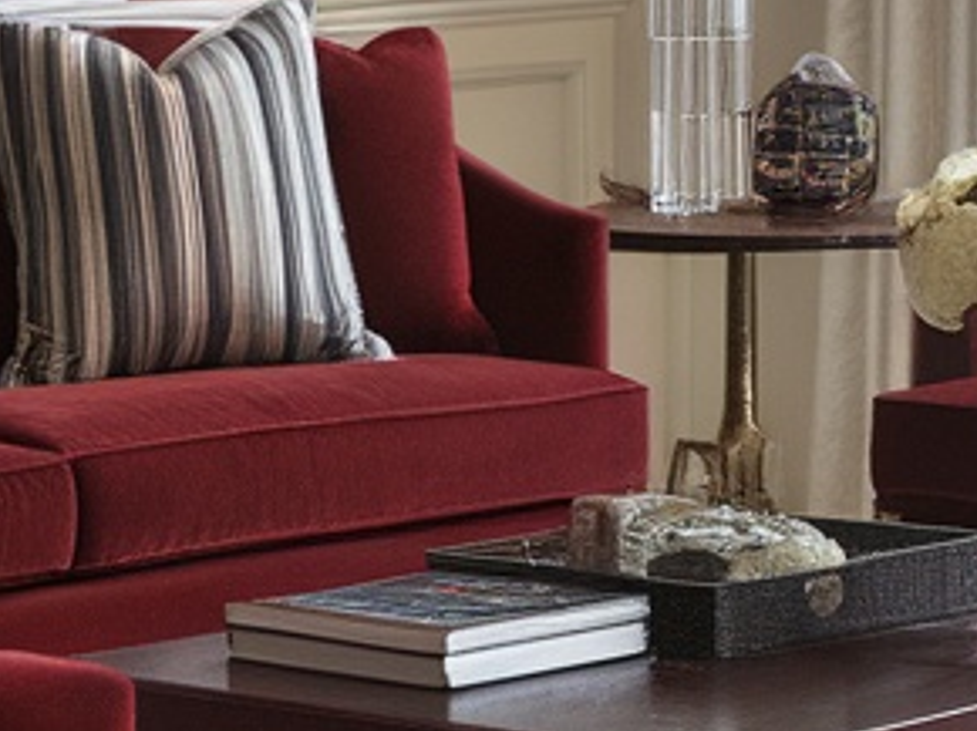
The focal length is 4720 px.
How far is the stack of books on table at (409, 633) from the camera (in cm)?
404.7
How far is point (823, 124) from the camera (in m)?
5.613
